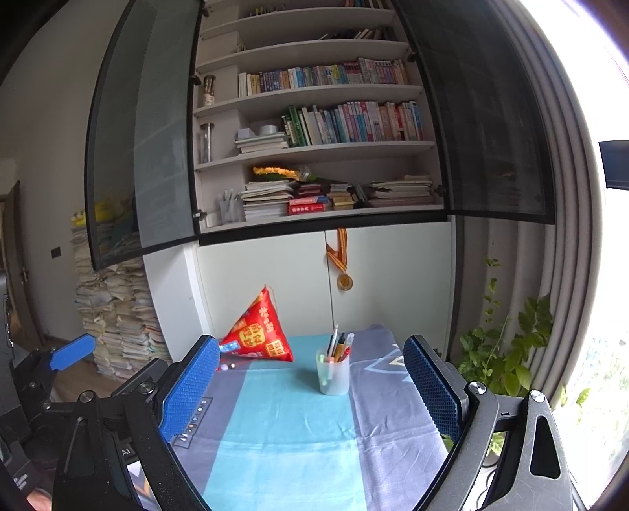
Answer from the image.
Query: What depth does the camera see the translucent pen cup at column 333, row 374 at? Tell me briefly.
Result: Roughly 45.6 cm from the viewpoint.
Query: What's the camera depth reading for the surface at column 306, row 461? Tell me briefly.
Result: Roughly 30.7 cm.
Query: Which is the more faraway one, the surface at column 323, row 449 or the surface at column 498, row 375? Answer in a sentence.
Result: The surface at column 498, row 375 is farther.
